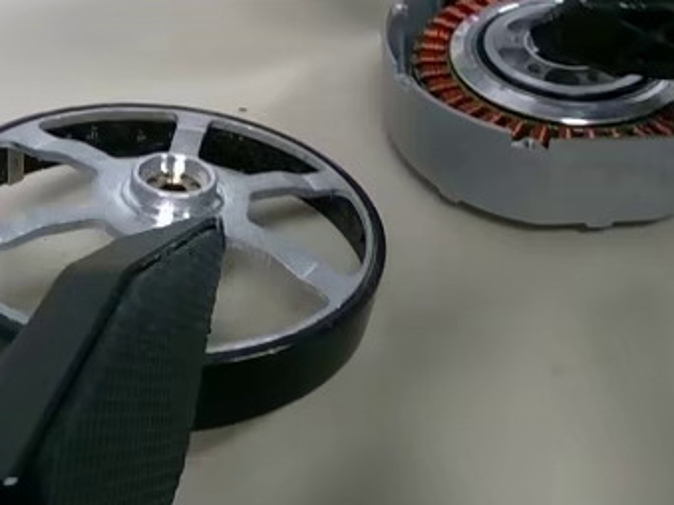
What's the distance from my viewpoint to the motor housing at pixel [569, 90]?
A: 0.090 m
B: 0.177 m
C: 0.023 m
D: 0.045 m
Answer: B
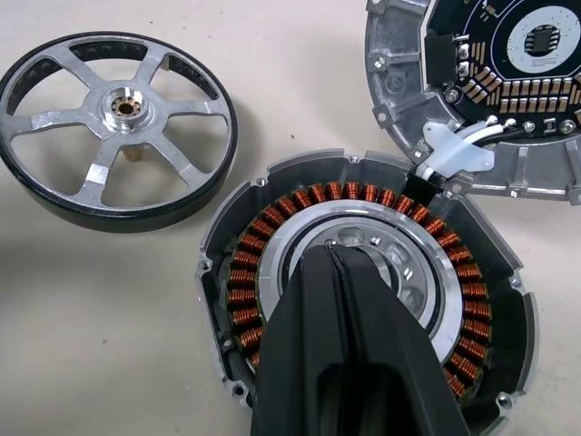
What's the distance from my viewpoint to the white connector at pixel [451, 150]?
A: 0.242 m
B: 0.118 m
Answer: B
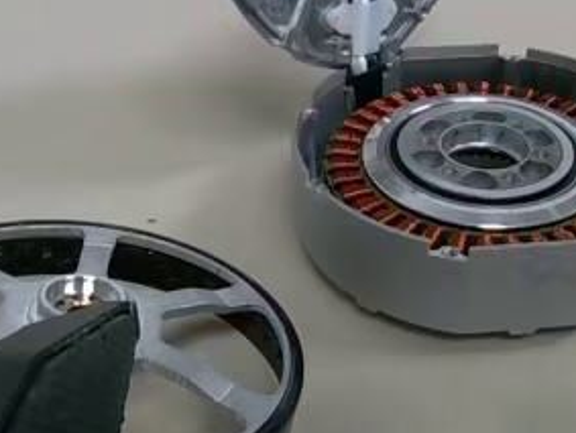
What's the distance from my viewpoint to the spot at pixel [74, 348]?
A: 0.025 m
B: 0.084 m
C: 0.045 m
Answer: B
